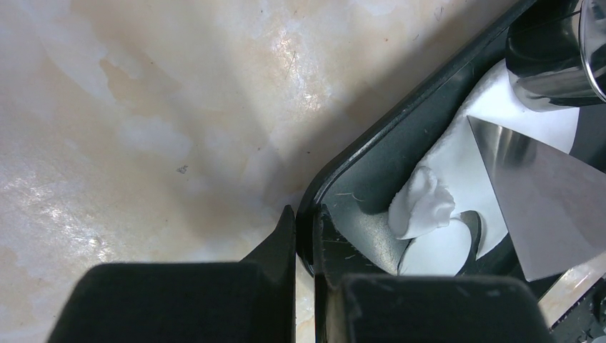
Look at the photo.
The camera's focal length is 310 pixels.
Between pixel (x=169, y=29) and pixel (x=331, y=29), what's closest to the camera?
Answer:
Pixel (x=169, y=29)
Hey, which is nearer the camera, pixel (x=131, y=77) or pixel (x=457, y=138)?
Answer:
Pixel (x=131, y=77)
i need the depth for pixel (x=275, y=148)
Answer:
Around 14.0 cm
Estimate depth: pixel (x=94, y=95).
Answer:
Around 10.4 cm
